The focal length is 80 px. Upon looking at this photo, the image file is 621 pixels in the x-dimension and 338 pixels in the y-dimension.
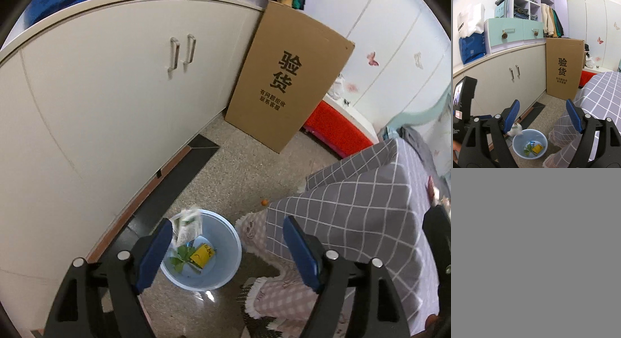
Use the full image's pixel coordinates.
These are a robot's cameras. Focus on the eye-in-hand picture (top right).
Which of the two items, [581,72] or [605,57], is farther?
[605,57]

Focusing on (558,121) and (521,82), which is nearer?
(558,121)

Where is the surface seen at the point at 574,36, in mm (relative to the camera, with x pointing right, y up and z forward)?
(673, 865, 1157)

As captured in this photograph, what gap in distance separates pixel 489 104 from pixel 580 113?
600 millimetres

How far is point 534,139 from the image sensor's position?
0.598m

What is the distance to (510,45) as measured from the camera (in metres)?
0.630

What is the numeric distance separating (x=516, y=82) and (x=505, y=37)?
1.313 feet

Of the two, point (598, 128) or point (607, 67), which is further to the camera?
point (607, 67)

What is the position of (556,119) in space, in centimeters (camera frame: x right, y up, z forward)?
(22.2, -42.4, 86.3)

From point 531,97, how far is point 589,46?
4.353ft

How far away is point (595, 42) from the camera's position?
0.987m

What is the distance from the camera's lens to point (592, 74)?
1.019 meters

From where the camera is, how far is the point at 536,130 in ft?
1.717

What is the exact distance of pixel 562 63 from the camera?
2.876 ft

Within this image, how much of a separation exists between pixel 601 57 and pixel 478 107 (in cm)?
181.6

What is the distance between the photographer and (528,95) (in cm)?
90.9

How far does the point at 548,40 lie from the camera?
0.823 meters
